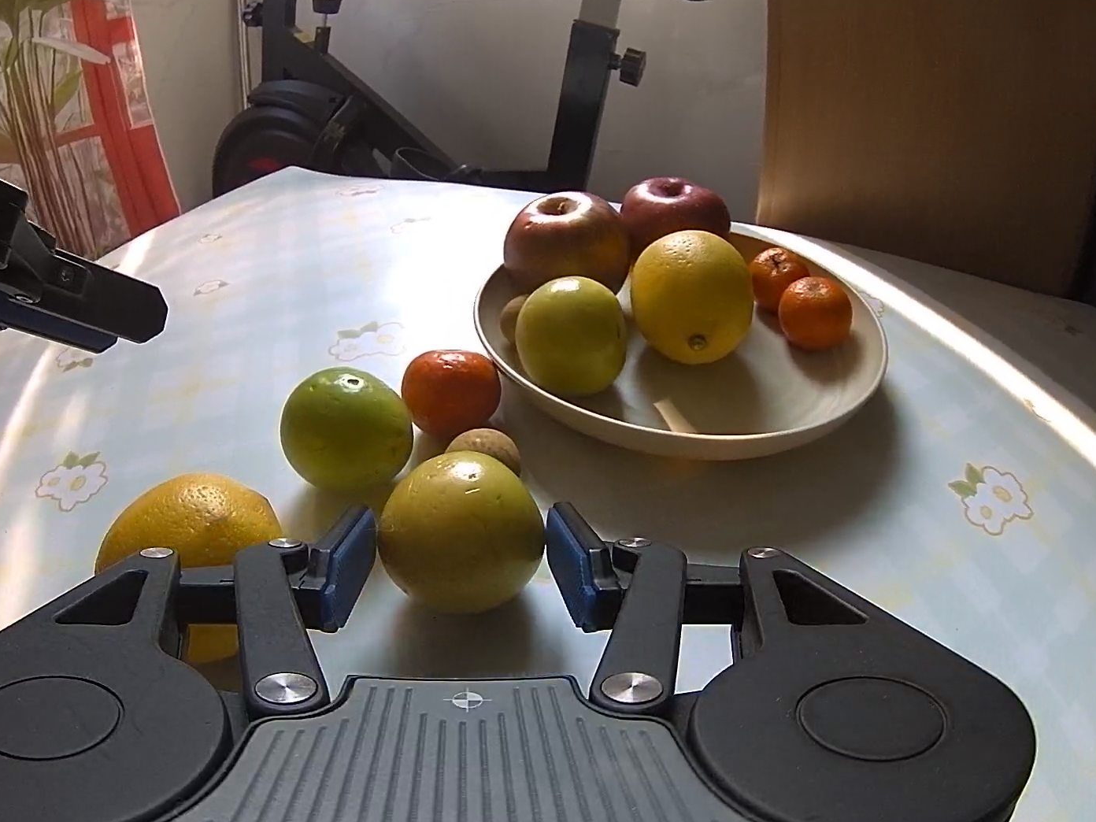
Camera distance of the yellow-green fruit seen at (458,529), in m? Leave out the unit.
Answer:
0.122
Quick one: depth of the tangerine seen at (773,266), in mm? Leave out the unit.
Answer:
272
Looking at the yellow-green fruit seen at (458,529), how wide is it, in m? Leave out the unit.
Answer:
0.037
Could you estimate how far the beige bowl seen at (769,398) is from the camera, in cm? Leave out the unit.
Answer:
22.9
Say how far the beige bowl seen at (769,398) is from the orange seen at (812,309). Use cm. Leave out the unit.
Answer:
5.2
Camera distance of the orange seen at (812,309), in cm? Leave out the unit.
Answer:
23.7
